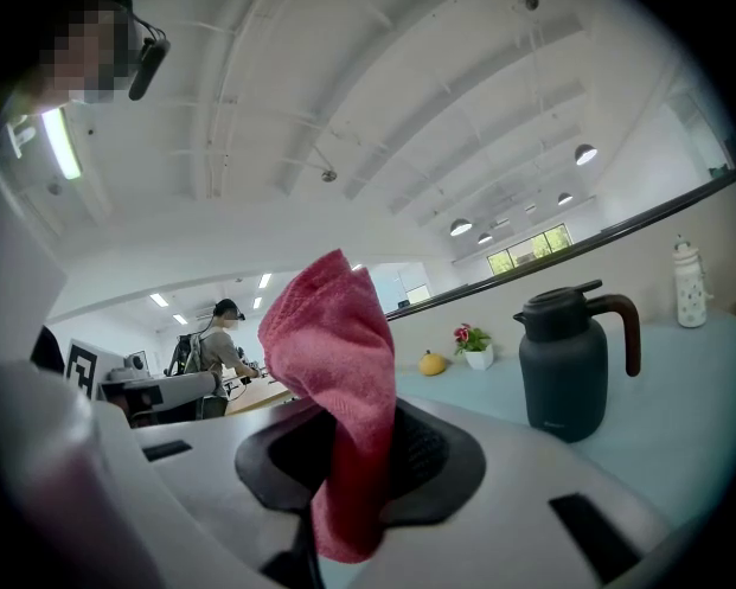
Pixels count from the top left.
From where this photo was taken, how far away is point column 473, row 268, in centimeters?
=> roughly 554 cm
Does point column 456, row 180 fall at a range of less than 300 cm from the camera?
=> no
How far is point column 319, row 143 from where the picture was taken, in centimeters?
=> roughly 223 cm
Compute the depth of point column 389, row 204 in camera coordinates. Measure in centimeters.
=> roughly 444 cm
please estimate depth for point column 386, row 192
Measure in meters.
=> roughly 3.90 m
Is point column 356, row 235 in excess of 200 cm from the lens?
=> yes
